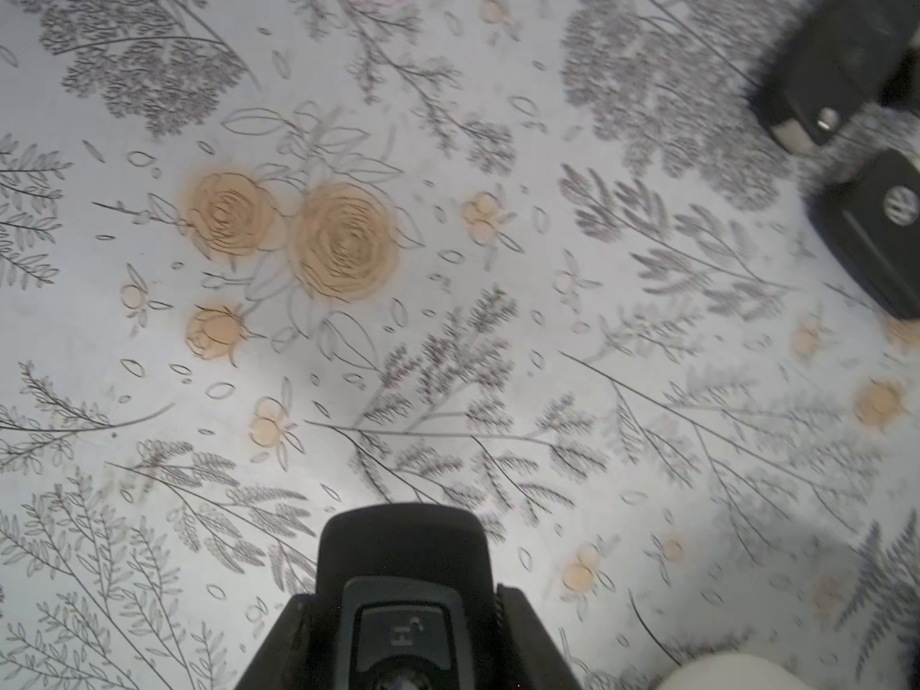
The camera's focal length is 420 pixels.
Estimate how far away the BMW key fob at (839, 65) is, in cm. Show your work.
True size ≈ 3.5 cm
Endpoints: (797, 36), (879, 92)
Size in pixels = sqrt((879 - 797)^2 + (92 - 36)^2) = 99 px
Depth = focal length * true size / size in pixels = 420 * 3.5 / 99 = 14.8 cm
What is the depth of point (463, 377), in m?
0.161
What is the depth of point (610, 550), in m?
0.174
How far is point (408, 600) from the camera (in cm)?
7.4
